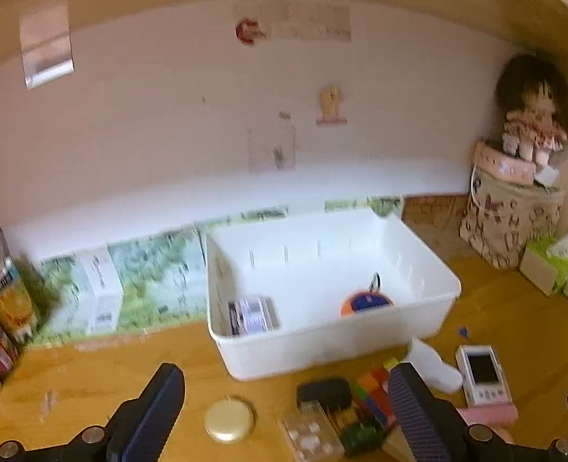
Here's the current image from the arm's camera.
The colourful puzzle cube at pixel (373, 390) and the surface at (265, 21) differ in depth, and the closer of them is the colourful puzzle cube at pixel (373, 390).
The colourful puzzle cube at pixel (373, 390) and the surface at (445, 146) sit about 46.2 centimetres from each other.
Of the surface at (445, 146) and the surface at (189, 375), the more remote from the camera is the surface at (445, 146).
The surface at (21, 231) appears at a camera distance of 41.5 centimetres.
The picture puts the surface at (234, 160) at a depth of 47.2 centimetres.
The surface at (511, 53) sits 46.7 centimetres from the camera.
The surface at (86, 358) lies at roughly 38.7 centimetres from the camera.
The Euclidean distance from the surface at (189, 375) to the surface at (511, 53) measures 81.4 centimetres.
